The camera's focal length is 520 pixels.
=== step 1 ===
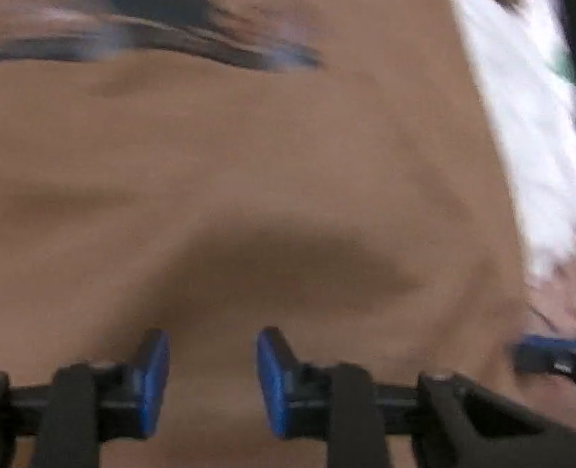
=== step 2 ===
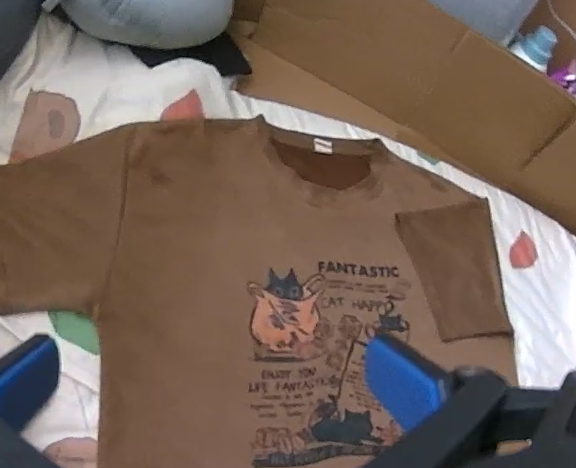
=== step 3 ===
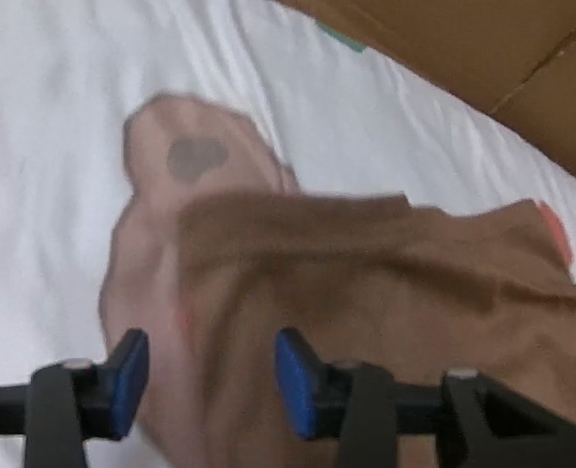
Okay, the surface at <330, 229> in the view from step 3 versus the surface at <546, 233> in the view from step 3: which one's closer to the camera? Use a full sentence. Out of the surface at <330, 229> in the view from step 3 and the surface at <546, 233> in the view from step 3, closest to the camera is the surface at <330, 229> in the view from step 3.
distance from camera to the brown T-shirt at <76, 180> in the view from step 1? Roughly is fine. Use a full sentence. From the look of it, the brown T-shirt at <76, 180> in the view from step 1 is 208mm from the camera.
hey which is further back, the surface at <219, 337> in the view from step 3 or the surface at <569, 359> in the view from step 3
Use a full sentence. From the camera's viewpoint, the farther of the surface at <219, 337> in the view from step 3 and the surface at <569, 359> in the view from step 3 is the surface at <569, 359> in the view from step 3.
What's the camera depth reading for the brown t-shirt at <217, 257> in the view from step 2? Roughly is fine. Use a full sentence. The brown t-shirt at <217, 257> in the view from step 2 is at a depth of 572mm.
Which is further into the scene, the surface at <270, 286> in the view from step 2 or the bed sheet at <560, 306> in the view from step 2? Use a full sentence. From the camera's viewpoint, the farther of the surface at <270, 286> in the view from step 2 and the bed sheet at <560, 306> in the view from step 2 is the bed sheet at <560, 306> in the view from step 2.
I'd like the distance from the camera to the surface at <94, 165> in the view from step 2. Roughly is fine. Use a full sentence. The distance between the lens and the surface at <94, 165> in the view from step 2 is 547mm.
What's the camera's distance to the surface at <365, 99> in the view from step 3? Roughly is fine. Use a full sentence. The range from the camera to the surface at <365, 99> in the view from step 3 is 331mm.
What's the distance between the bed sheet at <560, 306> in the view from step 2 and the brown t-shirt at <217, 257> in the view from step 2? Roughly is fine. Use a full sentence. In the real scene, the bed sheet at <560, 306> in the view from step 2 and the brown t-shirt at <217, 257> in the view from step 2 are separated by 551mm, point to point.
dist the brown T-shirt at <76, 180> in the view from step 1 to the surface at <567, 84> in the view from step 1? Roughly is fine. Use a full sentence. The straight-line distance between the brown T-shirt at <76, 180> in the view from step 1 and the surface at <567, 84> in the view from step 1 is 503mm.
